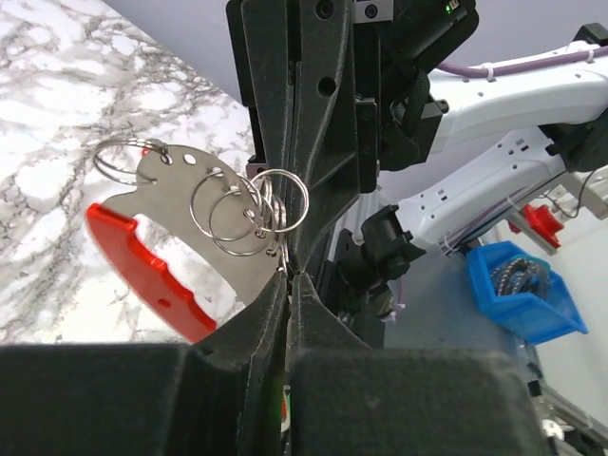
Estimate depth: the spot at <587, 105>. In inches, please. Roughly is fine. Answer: 13
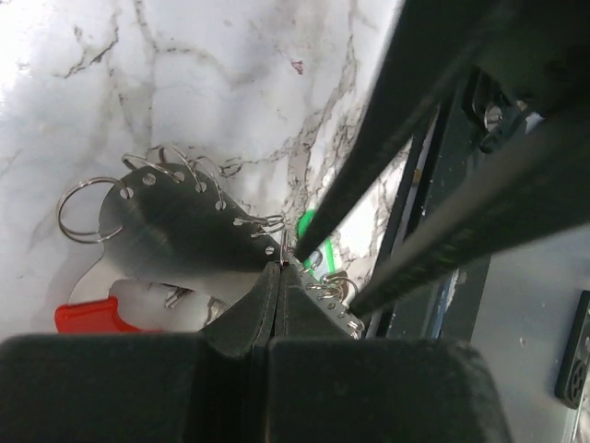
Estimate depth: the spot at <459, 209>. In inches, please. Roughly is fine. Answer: 3
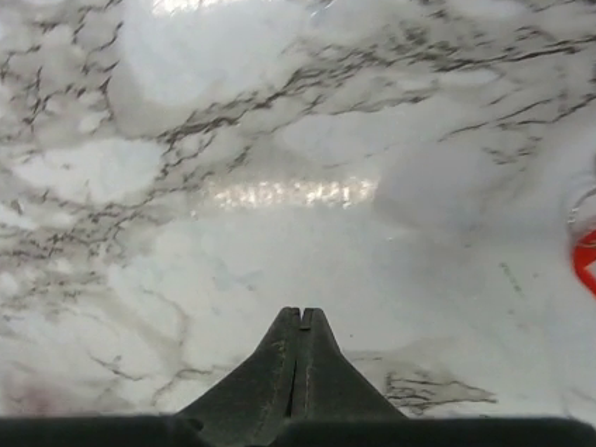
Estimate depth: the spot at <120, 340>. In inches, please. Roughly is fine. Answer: 10
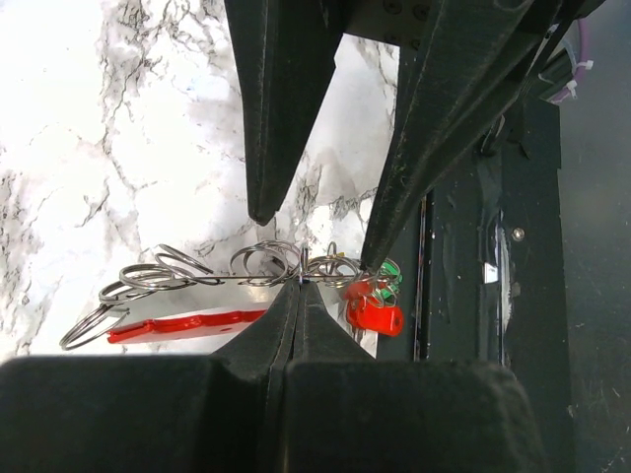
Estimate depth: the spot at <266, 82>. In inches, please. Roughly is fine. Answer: 4
